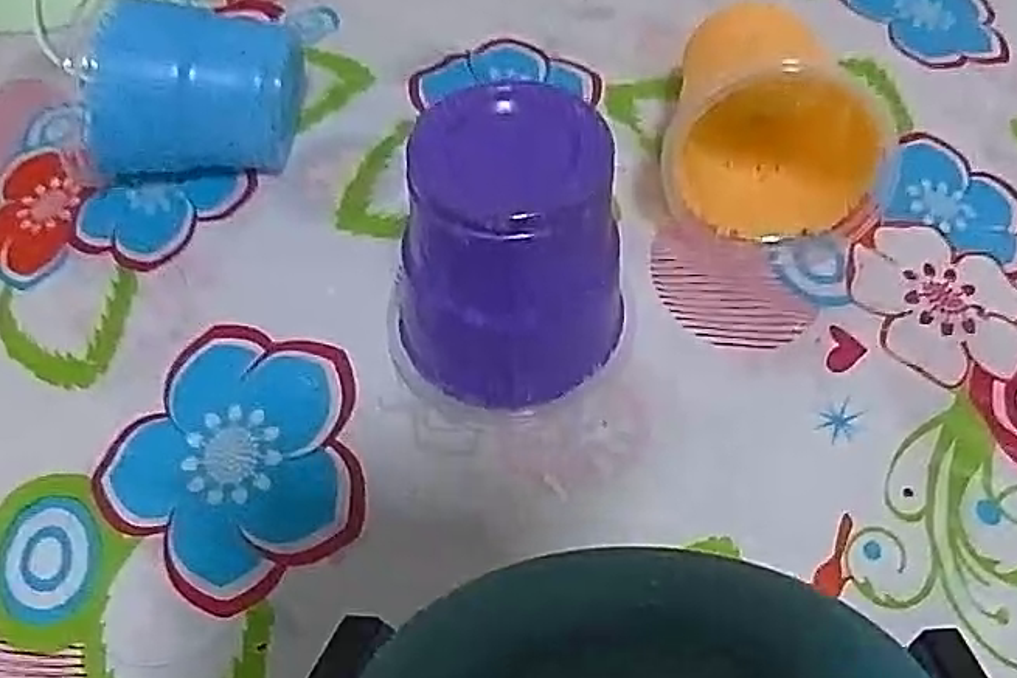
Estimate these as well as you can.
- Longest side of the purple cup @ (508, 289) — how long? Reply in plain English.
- I'd say 9.2 centimetres.
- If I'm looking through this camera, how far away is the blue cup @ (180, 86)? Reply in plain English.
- The camera is 28.8 centimetres from the blue cup @ (180, 86).
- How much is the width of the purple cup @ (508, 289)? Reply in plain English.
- Around 5.8 centimetres, I'd say.
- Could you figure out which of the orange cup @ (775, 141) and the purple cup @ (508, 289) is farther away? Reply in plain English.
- The orange cup, I'd say.
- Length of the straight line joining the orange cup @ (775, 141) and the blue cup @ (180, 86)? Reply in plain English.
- Somewhere around 21.7 centimetres.
